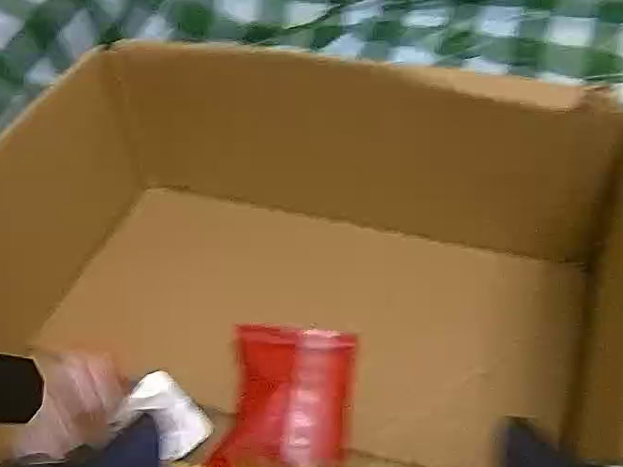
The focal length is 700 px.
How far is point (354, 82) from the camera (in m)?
0.319
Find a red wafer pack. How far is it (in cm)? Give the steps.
Position in the image: (295, 375)
Edge pixels: (239, 392), (350, 403)
Apparent size = √((350 - 239)² + (403 - 392)²) = 112 px
Real size ≈ 4.8 cm
Distance from the camera = focal length · real size / apparent size = 700 · 4.8 / 112 = 30.0 cm
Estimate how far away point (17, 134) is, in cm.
30.6
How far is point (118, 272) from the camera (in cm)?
37.0
